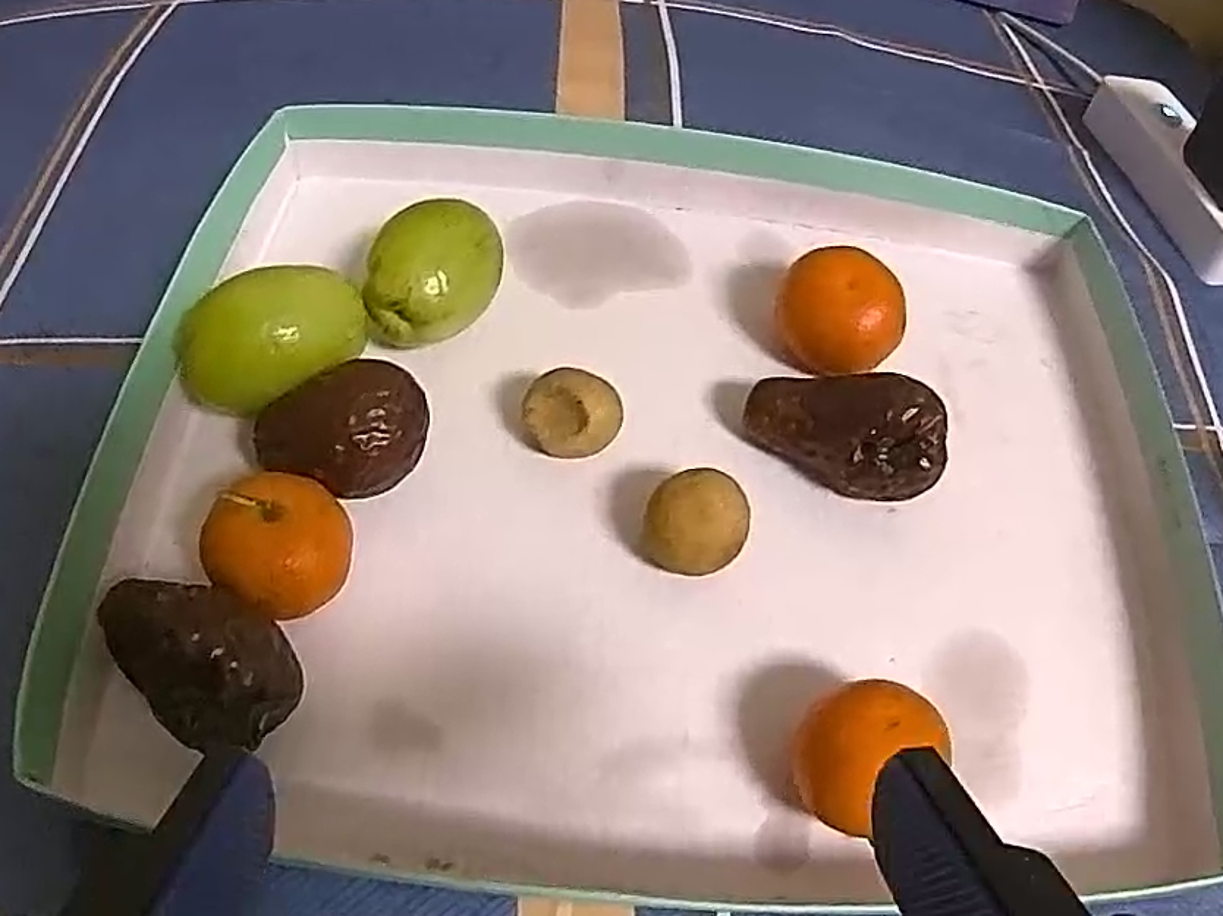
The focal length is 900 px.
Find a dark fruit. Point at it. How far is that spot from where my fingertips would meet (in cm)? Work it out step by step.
Where the fingertips would meet: pixel (574, 765), depth ≈ 12.9 cm
Dark fruit: pixel (867, 434), depth ≈ 22.2 cm
Ahead = object depth − fingertip depth = 22.2 − 12.9 = 9.3 cm
Right of the fingertips ≈ 7.6 cm
Down from the fingertips ≈ -5.8 cm
Total distance = √(ahead² + right² + down²) = √(9.3² + 7.6² + (-5.8)²) = 13.3 cm
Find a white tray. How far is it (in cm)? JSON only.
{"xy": [525, 705], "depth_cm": 20.7}
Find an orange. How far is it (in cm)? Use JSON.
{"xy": [273, 540], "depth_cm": 19.4}
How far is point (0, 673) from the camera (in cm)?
20.1
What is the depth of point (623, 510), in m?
0.234
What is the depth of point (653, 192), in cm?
29.3
